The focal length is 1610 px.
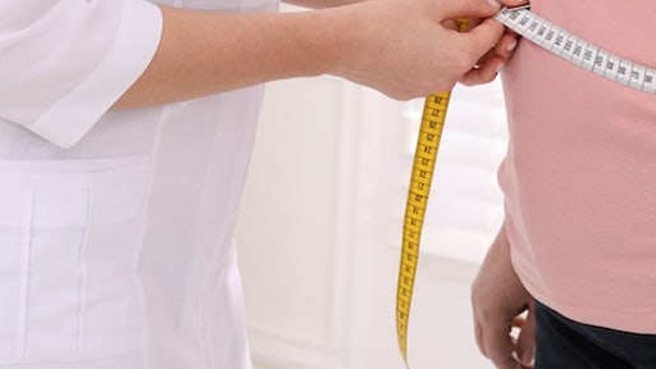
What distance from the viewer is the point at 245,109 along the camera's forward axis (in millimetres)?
1405

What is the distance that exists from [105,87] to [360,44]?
257 mm

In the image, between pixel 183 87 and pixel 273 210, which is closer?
pixel 183 87

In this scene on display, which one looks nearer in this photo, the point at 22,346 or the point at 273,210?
the point at 22,346

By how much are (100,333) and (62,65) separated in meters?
0.23

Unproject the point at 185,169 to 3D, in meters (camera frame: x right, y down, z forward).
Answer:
(-0.12, -0.01, 1.34)

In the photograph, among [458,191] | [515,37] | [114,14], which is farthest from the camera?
[458,191]

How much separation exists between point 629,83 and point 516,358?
51 cm

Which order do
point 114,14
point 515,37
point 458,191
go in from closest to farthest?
point 114,14
point 515,37
point 458,191

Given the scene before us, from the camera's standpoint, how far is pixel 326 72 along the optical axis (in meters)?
1.39

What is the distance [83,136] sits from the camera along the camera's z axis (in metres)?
1.27

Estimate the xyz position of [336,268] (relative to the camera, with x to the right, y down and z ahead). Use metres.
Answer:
(0.02, 0.16, 3.04)

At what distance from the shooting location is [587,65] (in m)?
1.31

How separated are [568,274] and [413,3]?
275 millimetres

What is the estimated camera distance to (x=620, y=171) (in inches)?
50.9

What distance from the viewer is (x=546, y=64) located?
1.35m

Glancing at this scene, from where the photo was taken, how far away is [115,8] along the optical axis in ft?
3.96

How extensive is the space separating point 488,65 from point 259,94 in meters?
0.21

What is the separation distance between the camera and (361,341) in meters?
3.05

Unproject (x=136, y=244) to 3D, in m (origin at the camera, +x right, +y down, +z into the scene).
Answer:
(-0.16, 0.05, 1.31)

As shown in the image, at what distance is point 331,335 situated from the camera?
309cm

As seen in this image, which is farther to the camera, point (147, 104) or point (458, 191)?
point (458, 191)

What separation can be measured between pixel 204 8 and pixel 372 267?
172 cm
